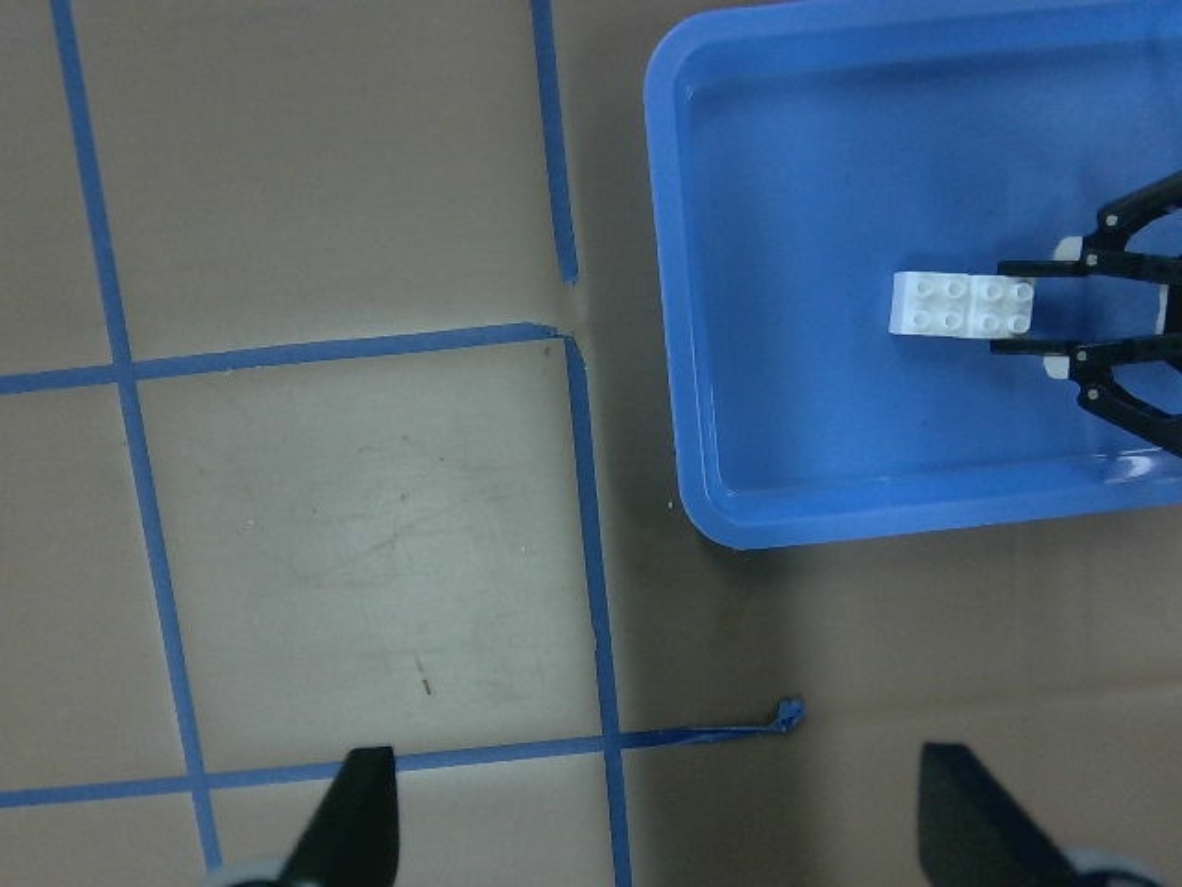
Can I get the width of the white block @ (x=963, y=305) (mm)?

The physical width of the white block @ (x=963, y=305) comes out to 32 millimetres.

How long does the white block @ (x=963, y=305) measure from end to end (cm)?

The longest side of the white block @ (x=963, y=305) is approximately 7.0 centimetres.

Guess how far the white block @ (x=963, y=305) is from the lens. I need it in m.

The white block @ (x=963, y=305) is at a depth of 0.441 metres.

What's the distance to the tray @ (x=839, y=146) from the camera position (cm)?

The depth of the tray @ (x=839, y=146) is 44.8 centimetres.

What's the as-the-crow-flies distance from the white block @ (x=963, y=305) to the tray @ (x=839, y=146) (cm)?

The direct distance between the white block @ (x=963, y=305) and the tray @ (x=839, y=146) works out to 10.5 centimetres.

